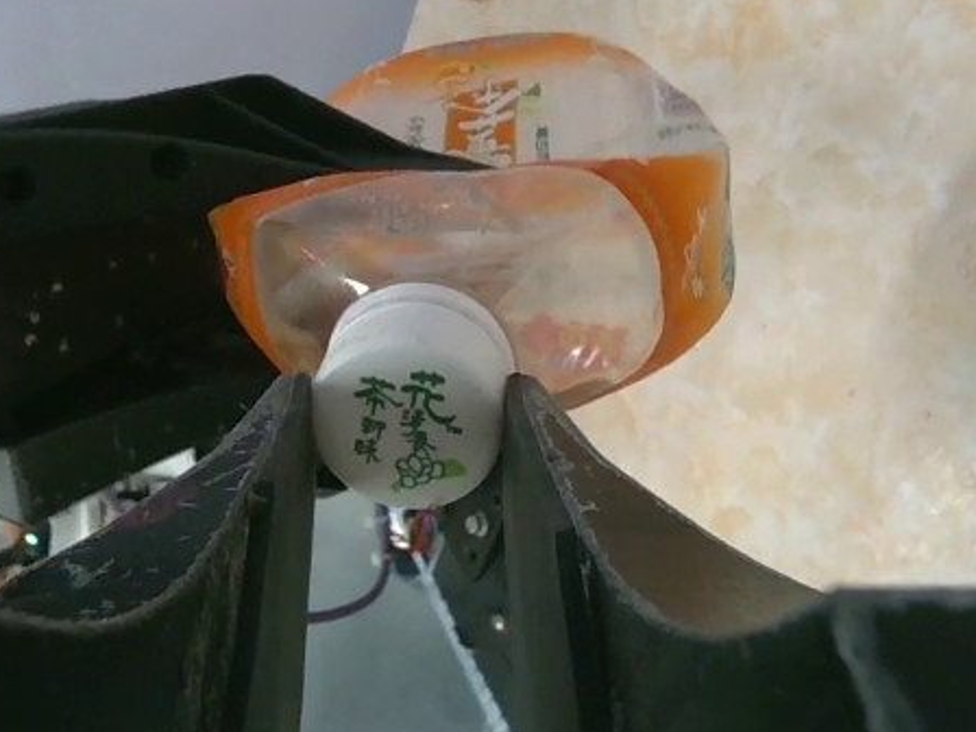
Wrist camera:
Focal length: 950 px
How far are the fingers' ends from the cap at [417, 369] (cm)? About 1.4 centimetres
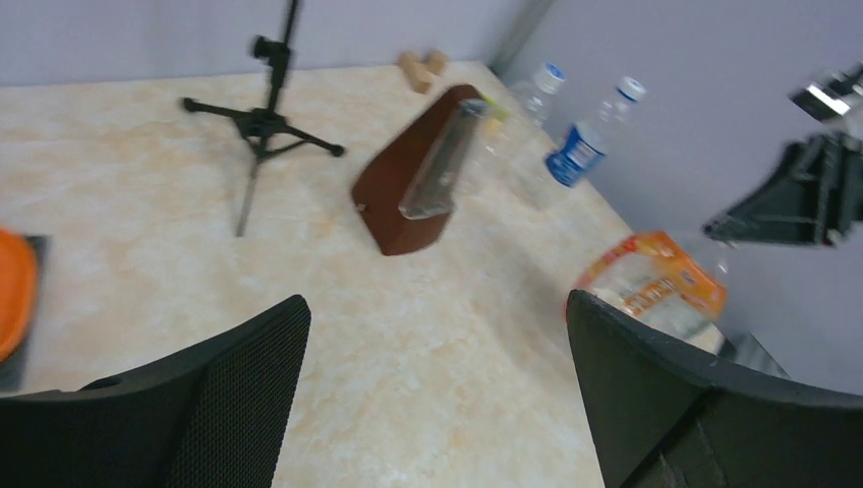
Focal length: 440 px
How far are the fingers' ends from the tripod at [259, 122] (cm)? About 38.8 centimetres
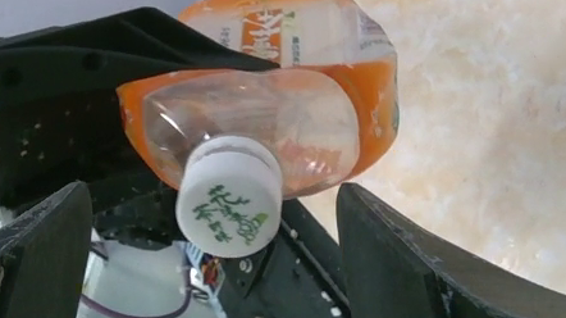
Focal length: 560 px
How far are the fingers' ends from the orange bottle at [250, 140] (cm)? About 2.8 centimetres
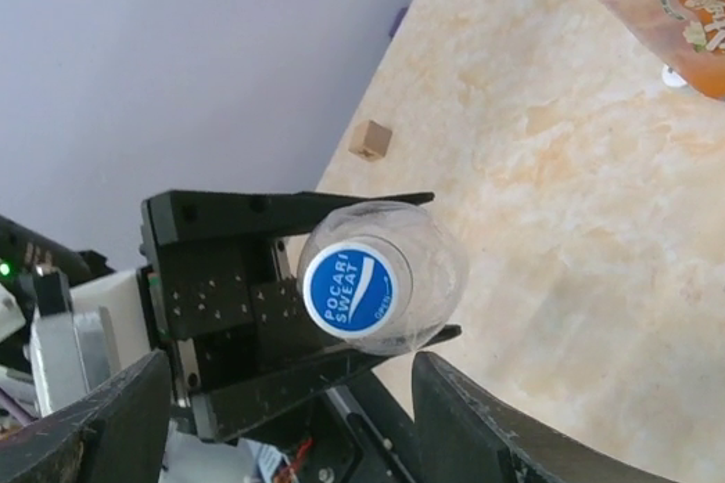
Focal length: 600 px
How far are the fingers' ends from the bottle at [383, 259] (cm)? About 4.4 centimetres
